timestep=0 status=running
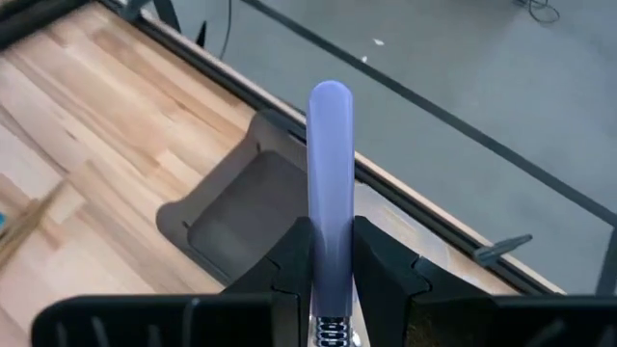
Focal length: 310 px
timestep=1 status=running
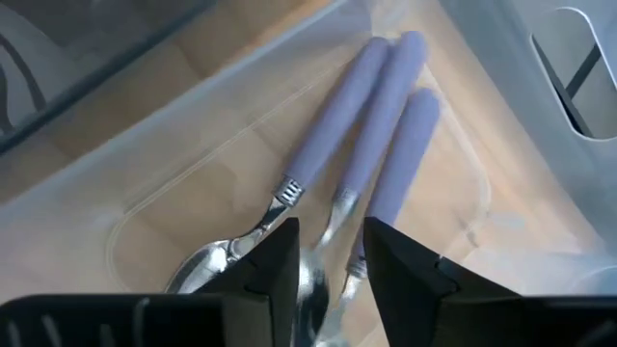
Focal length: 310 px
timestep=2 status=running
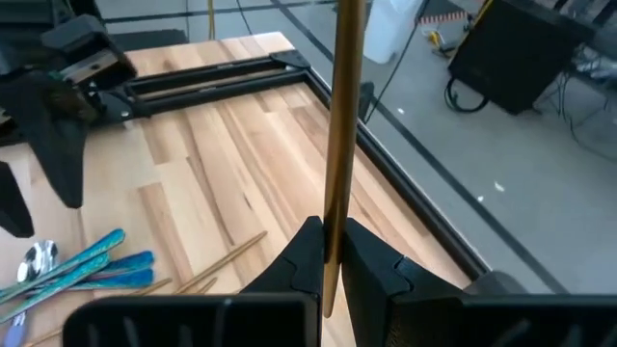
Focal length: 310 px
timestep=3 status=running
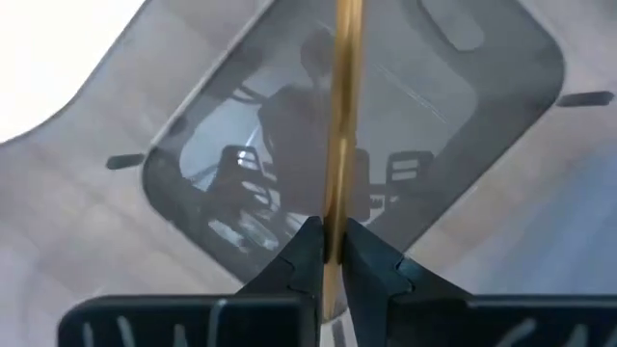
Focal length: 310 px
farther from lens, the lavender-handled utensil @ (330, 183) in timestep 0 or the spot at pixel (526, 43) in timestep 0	The spot at pixel (526, 43) in timestep 0
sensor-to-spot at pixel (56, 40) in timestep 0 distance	518 millimetres
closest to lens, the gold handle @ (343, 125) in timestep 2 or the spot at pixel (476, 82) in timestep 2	The gold handle @ (343, 125) in timestep 2
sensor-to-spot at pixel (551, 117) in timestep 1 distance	202 millimetres
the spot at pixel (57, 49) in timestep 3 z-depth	139 millimetres
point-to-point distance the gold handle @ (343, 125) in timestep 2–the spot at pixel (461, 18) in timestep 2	3618 millimetres
